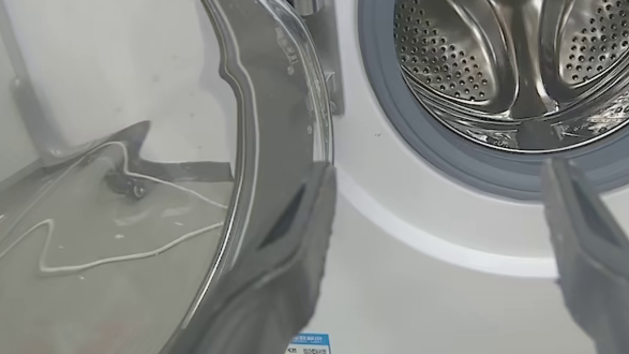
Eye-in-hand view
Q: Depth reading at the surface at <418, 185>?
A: about 518 mm
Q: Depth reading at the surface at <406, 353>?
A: about 617 mm
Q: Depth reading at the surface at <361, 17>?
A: about 447 mm
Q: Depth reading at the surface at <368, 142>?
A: about 508 mm
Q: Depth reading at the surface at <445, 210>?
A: about 524 mm
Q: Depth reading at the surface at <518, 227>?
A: about 513 mm
